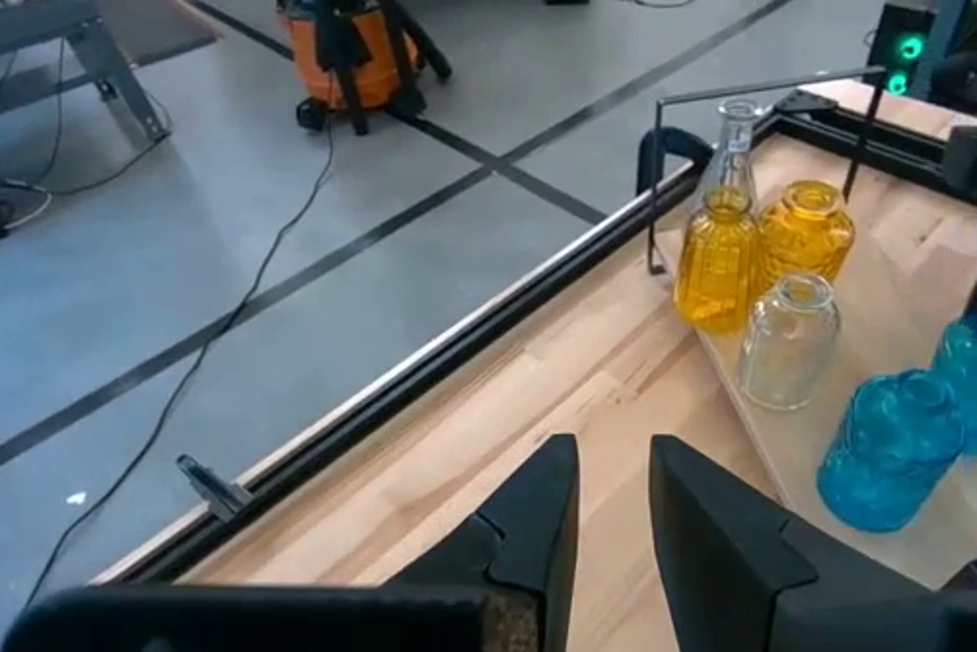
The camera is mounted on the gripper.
The blue vase at (894, 452) has a depth from the camera of 13 inches.
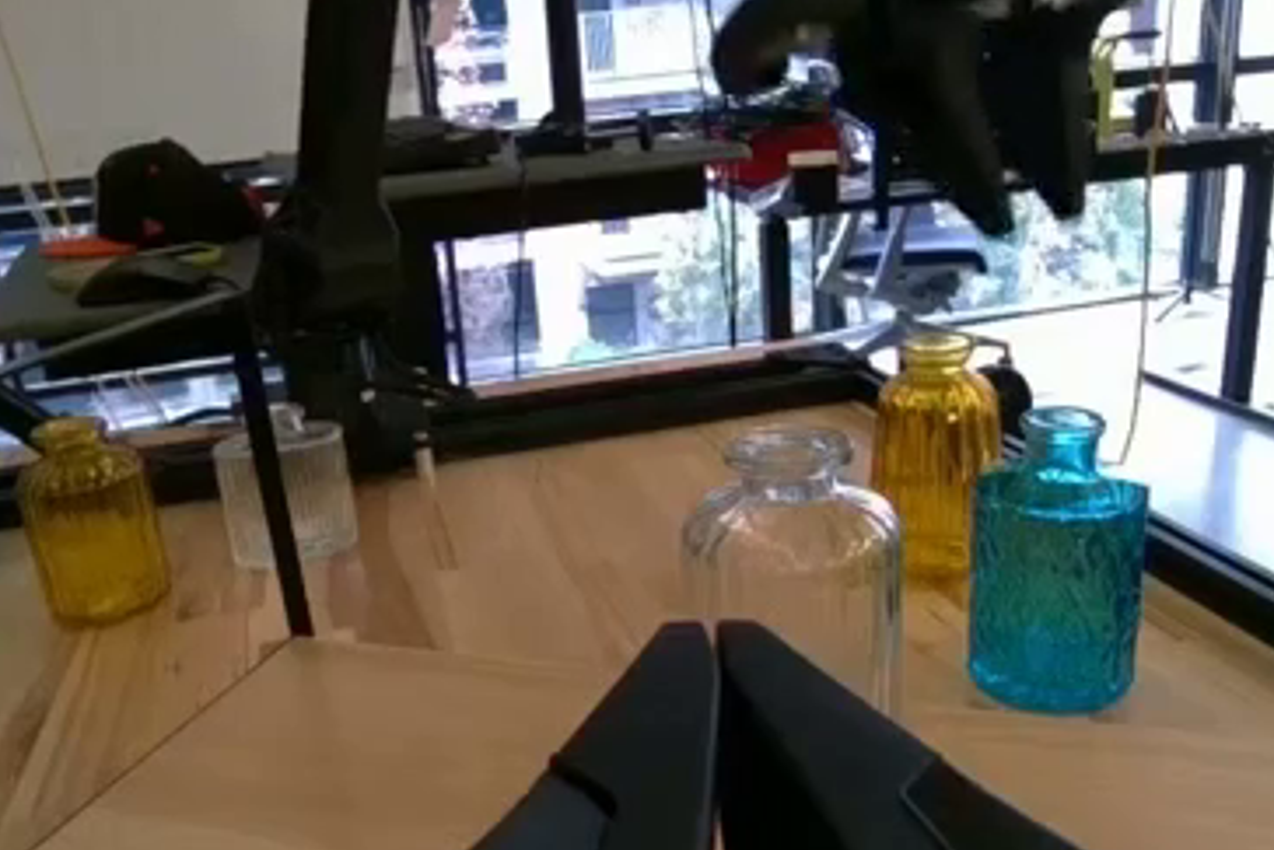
The amber vase at (82, 491) has a depth from the camera of 22 inches.
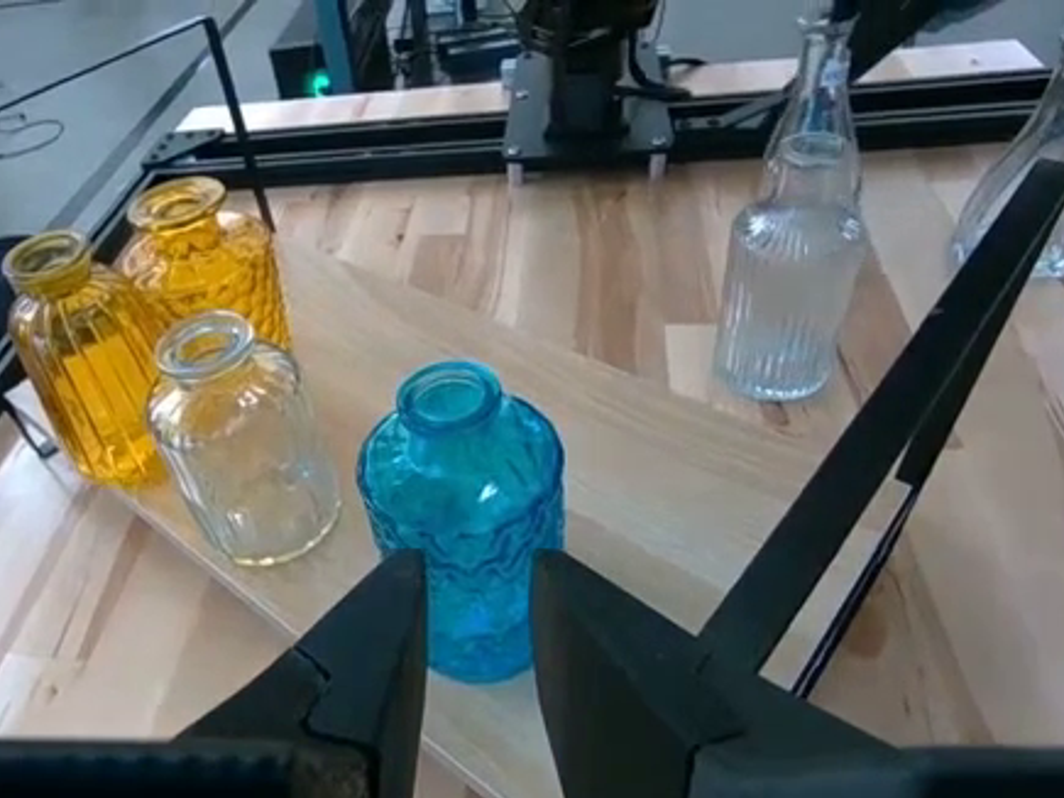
The amber vase at (81, 321) has a depth from the camera of 13 inches.
